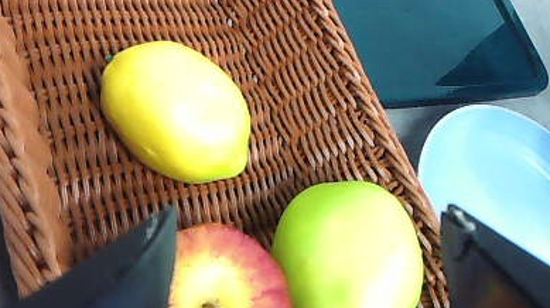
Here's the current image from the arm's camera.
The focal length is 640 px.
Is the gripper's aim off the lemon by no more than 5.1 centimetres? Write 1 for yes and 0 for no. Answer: 0
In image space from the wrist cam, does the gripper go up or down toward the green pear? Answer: Down.
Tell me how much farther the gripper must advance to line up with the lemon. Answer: About 16.0 centimetres.
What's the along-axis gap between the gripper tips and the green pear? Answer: About 11.6 centimetres.
